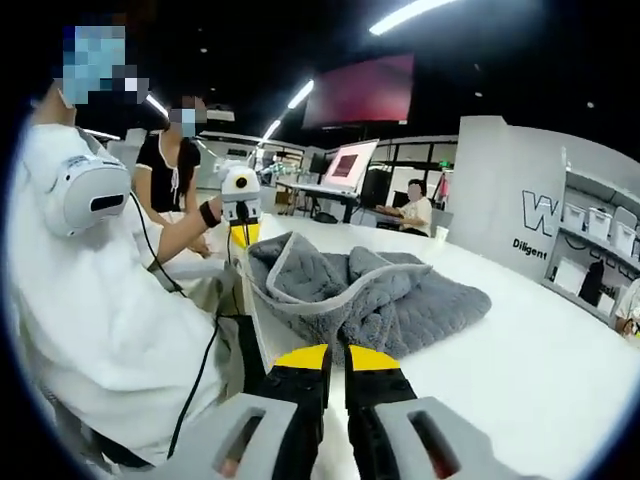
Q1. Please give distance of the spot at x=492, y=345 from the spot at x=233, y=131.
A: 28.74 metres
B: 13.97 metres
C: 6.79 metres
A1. C

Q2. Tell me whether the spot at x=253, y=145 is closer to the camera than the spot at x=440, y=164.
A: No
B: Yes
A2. A

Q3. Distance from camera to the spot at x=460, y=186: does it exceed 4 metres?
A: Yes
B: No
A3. B

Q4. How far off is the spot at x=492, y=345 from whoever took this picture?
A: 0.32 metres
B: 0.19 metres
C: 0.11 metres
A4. B

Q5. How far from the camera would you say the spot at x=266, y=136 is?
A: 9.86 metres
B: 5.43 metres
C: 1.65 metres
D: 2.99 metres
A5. B

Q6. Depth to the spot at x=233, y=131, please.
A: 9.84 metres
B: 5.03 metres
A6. B

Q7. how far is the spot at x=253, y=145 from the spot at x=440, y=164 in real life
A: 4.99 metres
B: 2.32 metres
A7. A

